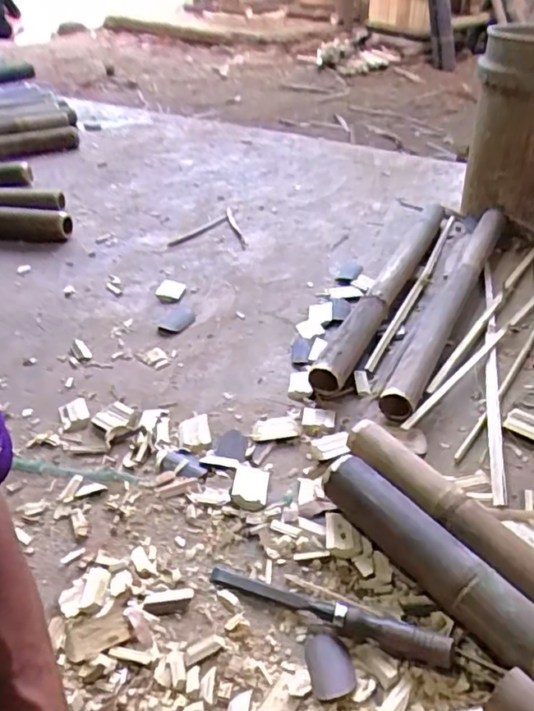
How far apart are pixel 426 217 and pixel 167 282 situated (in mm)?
538

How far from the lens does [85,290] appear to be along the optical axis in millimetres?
1055

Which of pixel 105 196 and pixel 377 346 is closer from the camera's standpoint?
pixel 377 346

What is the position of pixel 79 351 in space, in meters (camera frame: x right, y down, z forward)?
(-0.301, -0.006, 0.909)

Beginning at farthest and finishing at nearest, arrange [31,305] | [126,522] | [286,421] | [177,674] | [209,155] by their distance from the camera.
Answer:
1. [209,155]
2. [31,305]
3. [286,421]
4. [126,522]
5. [177,674]

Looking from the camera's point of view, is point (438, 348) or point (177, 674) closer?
point (177, 674)

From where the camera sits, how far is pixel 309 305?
0.995m

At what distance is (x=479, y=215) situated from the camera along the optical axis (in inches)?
46.57

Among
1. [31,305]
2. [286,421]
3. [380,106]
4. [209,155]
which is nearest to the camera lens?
[286,421]

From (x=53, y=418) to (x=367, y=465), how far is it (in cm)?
43.7

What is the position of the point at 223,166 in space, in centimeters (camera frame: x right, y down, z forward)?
(-11.1, -48.9, 146.5)

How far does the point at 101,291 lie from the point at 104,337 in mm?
146

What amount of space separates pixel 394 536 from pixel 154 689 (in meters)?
0.266

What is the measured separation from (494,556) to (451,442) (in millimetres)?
202

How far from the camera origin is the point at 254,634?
0.547 metres

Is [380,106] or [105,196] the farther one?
[380,106]

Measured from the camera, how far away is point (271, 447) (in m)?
0.729

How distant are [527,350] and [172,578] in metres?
0.620

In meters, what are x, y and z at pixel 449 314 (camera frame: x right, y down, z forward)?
(0.285, -0.065, 0.884)

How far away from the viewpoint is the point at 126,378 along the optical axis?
0.854 metres

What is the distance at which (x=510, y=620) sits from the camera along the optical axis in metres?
0.498

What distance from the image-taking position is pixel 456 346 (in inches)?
34.35

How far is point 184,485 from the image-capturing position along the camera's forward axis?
67.9 cm
